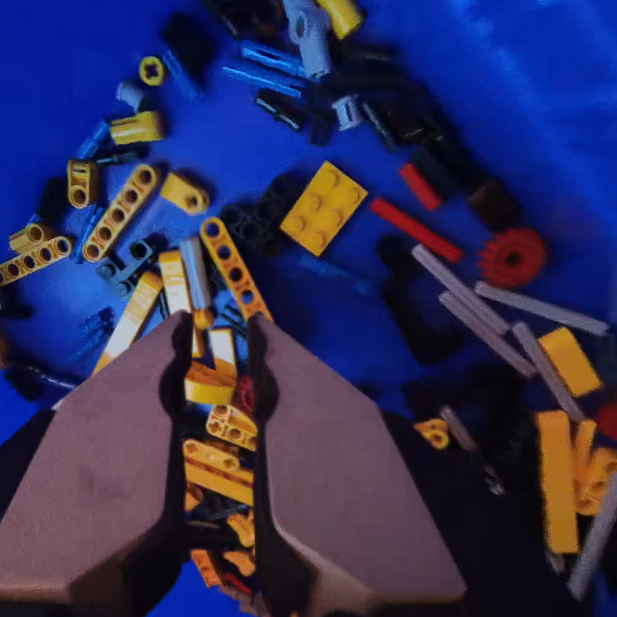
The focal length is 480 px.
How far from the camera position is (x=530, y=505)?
0.18 meters

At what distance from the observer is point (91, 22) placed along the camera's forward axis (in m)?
0.12

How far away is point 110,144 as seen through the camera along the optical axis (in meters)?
0.16

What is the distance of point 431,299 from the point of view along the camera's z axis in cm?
16.7

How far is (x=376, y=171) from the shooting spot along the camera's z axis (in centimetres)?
15.7

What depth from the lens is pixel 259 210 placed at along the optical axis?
0.507 ft

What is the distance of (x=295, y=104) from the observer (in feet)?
0.49

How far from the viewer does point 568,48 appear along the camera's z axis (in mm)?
86
